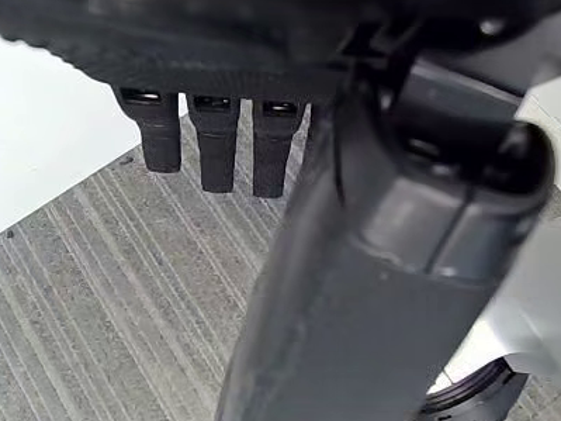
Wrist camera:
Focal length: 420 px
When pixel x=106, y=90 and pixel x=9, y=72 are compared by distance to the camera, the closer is pixel x=9, y=72.
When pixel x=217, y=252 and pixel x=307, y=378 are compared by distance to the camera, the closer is pixel x=307, y=378.
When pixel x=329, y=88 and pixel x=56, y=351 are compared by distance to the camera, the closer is pixel x=329, y=88.
